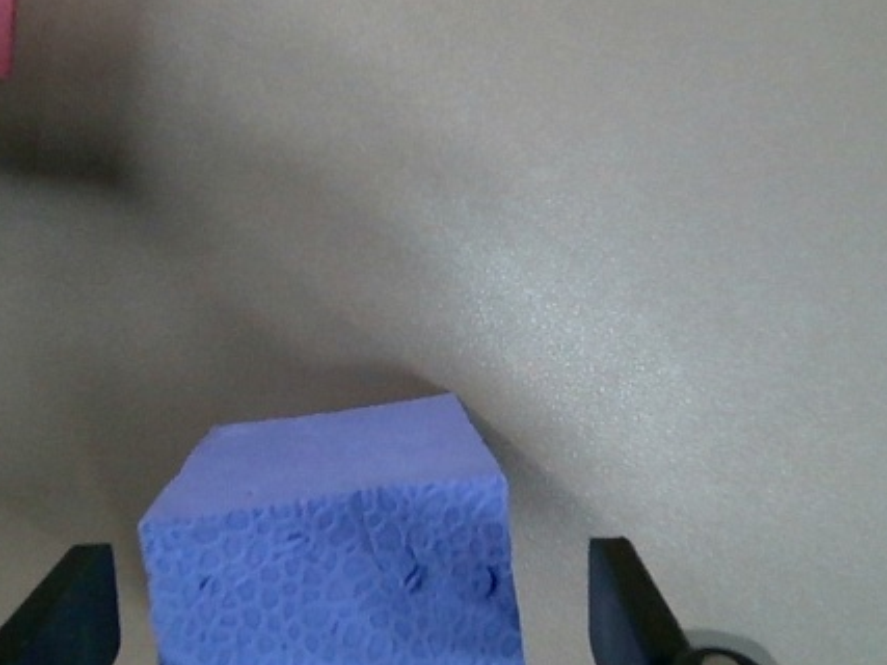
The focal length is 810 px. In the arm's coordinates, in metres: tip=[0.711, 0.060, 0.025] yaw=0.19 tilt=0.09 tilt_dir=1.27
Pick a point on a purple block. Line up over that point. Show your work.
Purple block: pixel (327, 553)
Going straight down, the gripper lands at: (354, 553)
Offset right in the picture ≈ -0.003 m
Offset up in the picture ≈ 0.014 m
Picture right, in the arm's axes = (cos(yaw), sin(yaw)) = (cos(0.19), sin(0.19)) = (0.982, 0.189)
Picture up, in the arm's axes = (-sin(yaw), cos(yaw)) = (-0.189, 0.982)
Move = offset right × picture right + offset up × picture up = -0.003 × (0.982, 0.189) + 0.014 × (-0.189, 0.982) = (-0.006, 0.013) m
Goal = tip + move = (0.711, 0.060) + (-0.006, 0.013) = (0.705, 0.073) m
Distance to move = √((-0.006)² + 0.013²) = 0.014 m
Lined up already (within 0.02 m)? 0.014 < 0.02, so yes
